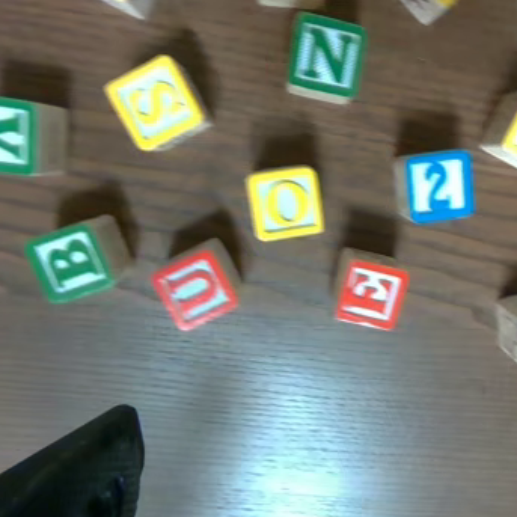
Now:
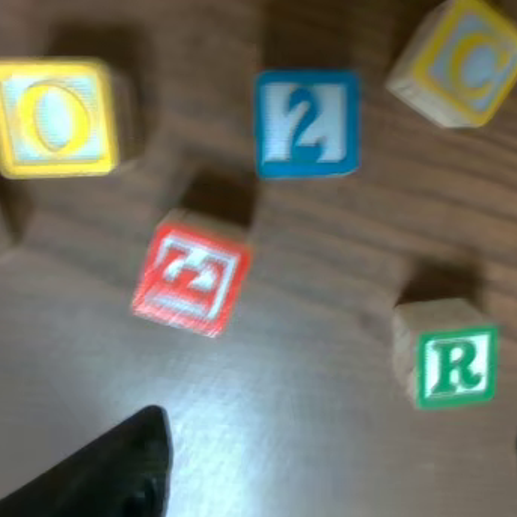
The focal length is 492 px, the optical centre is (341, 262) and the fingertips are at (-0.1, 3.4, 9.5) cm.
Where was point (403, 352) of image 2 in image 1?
[508, 332]
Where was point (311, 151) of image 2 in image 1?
[443, 204]
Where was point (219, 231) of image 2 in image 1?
[381, 260]
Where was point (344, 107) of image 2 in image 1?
[462, 174]
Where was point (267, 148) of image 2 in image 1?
[415, 205]
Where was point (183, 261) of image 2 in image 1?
[366, 283]
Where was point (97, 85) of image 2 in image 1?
[311, 180]
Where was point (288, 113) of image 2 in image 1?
[426, 182]
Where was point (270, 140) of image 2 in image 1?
[416, 200]
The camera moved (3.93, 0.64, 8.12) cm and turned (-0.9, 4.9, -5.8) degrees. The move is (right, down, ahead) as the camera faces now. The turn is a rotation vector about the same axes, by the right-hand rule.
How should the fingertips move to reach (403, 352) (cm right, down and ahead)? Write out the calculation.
Same point in image 1: (508, 332)
Lens distortion: small
Without the rotation = (508, 332) rotated by (0.9, -4.9, 5.8) degrees = (455, 337)
Parallax in x = 455 - 403 = 52 px
Pixels from centre = 455 - 341 = 114 px
Depth = (focal length * move right - pixels from centre * move ahead) / parallax = (492 * 3.93 - 114 * 8.12) / 52 = (1933.56 - 925.68) / 52 = 1007.88 / 52 = 19.4 cm
Right of the camera = (x - centre x) * depth / focal length = (403 - 341) * 19.4 / 492 = 2.4 cm
Down from the camera = (y - centre y) * depth / focal length = (352 - 262) * 19.4 / 492 = 3.5 cm
Offset = (right, down, depth) - fingertips = (2.4, 3.5, 19.4) - (-0.1, 3.4, 9.5) = (2.5, 0.1, 9.9) cm
Between the fingers? no
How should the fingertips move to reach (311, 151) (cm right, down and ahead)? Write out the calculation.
Same point in image 1: (443, 204)
Lens distortion: small
Without the rotation = (443, 204) rotated by (0.9, -4.9, 5.8) degrees = (406, 205)
Parallax in x = 406 - 311 = 95 px
Pixels from centre = 406 - 341 = 65 px
Depth = (focal length * move right - pixels from centre * move ahead) / parallax = (492 * 3.93 - 65 * 8.12) / 95 = (1933.56 - 527.8) / 95 = 1405.76 / 95 = 14.8 cm
Right of the camera = (x - centre x) * depth / focal length = (311 - 341) * 14.8 / 492 = -0.9 cm
Down from the camera = (y - centre y) * depth / focal length = (151 - 262) * 14.8 / 492 = -3.3 cm
Offset = (right, down, depth) - fingertips = (-0.9, -3.3, 14.8) - (-0.1, 3.4, 9.5) = (-0.8, -6.7, 5.3) cm
Between the fingers? no
